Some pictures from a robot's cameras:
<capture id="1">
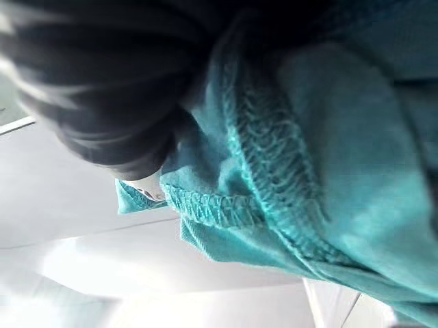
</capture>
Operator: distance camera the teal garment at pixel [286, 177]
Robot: 2.0 inches
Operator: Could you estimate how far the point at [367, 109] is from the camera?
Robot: 1.7 inches
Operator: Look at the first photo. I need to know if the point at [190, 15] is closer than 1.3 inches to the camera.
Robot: no
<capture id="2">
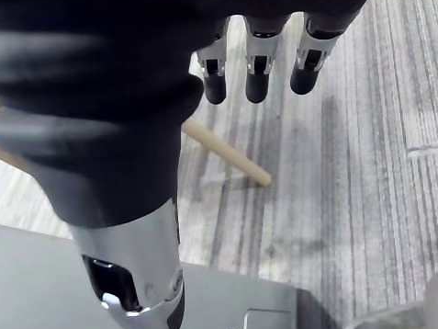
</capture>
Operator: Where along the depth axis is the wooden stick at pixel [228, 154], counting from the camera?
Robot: 17.3 inches
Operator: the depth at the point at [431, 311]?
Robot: 10.1 inches
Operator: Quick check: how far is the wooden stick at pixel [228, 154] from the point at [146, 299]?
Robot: 14.8 inches
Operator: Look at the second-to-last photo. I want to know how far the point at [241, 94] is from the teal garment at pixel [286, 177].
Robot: 0.9 inches
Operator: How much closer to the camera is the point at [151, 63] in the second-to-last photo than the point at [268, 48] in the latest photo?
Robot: 3.9 inches
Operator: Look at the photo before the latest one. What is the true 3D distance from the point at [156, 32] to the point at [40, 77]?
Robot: 1.0 inches
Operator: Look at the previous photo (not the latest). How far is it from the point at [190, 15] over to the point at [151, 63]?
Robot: 0.5 inches
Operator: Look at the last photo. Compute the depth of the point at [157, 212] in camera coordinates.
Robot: 2.4 inches
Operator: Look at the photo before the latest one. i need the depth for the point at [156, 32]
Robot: 1.8 inches
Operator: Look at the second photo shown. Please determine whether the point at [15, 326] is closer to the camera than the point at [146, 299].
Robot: no
